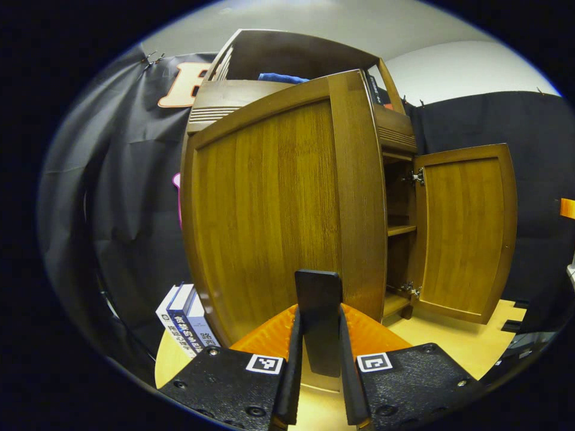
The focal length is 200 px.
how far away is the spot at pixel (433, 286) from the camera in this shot That's 0.368 metres.
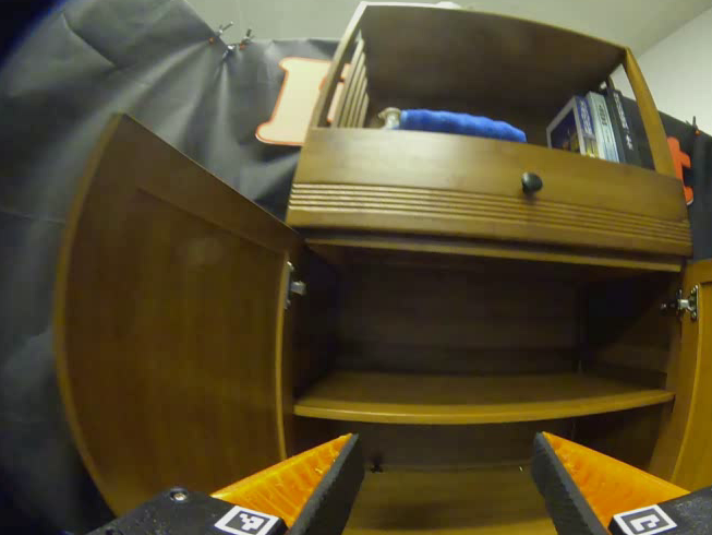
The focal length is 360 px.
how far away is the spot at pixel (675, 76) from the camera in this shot That's 0.898 metres.
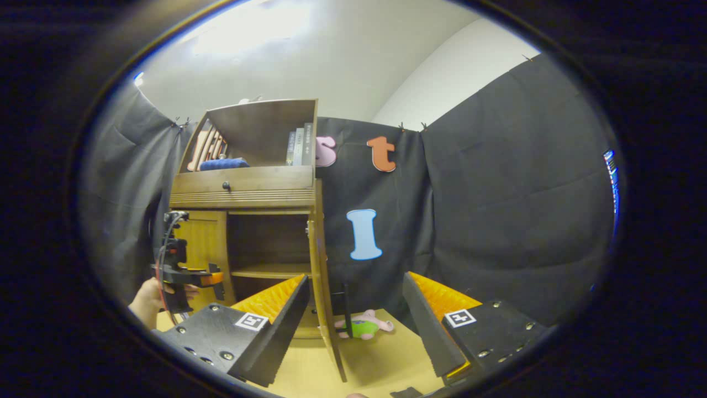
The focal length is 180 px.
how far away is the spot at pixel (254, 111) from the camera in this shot That's 0.698 metres.
